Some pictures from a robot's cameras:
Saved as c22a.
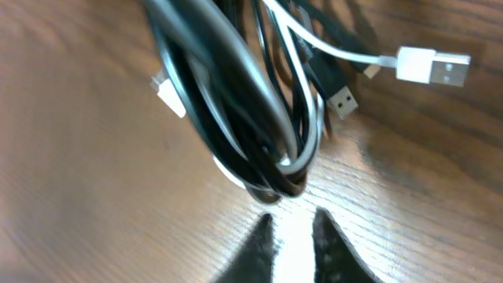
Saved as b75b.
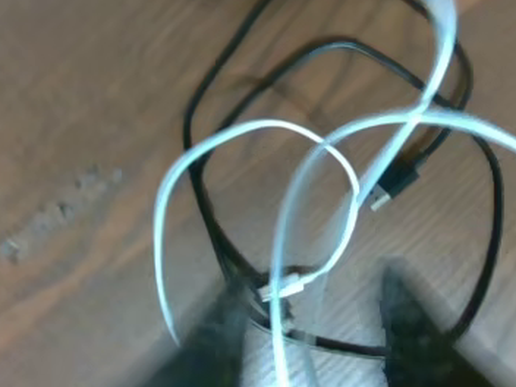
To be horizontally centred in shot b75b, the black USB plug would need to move left.
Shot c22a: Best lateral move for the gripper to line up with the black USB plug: right.
